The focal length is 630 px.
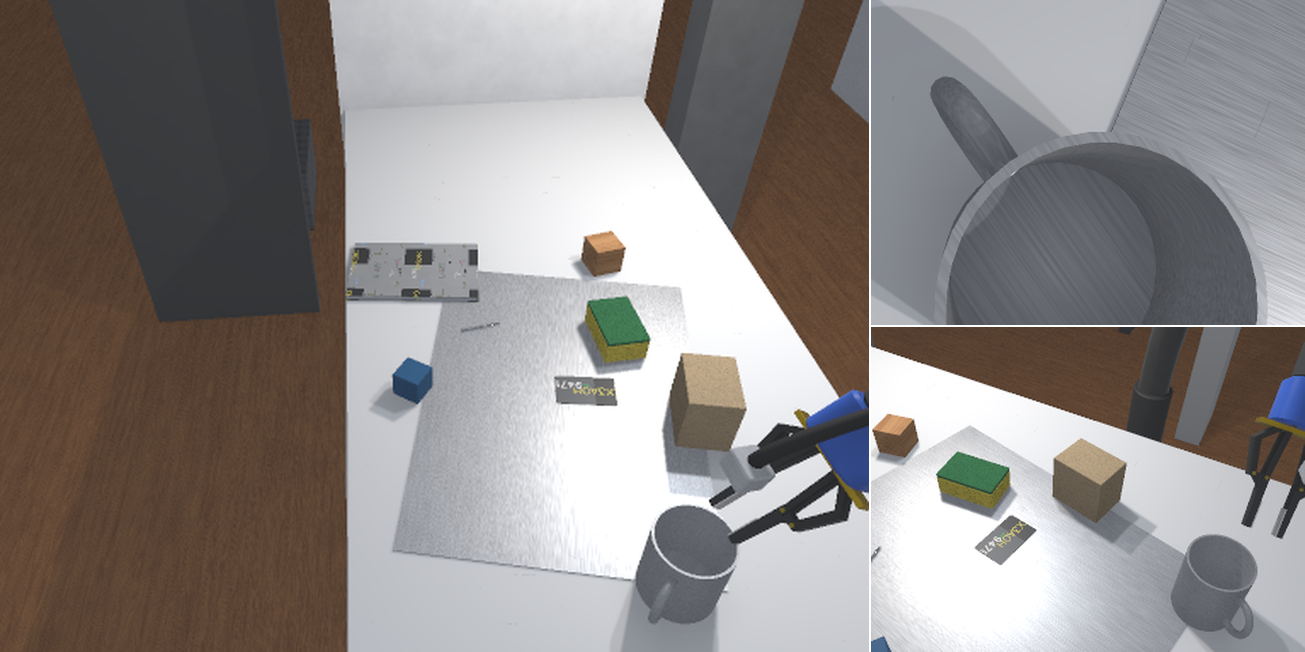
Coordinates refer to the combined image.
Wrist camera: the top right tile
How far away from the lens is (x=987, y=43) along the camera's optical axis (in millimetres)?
271

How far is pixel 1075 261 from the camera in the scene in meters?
0.267

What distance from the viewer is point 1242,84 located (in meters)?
0.291

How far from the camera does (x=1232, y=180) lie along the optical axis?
287 mm

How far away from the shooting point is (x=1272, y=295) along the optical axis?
11.31 inches

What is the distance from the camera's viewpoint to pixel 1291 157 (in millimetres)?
294

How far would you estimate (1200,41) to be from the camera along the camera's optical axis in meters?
0.289

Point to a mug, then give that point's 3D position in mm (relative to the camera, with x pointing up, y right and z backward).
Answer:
(1087,280), at (-48, -1, -267)
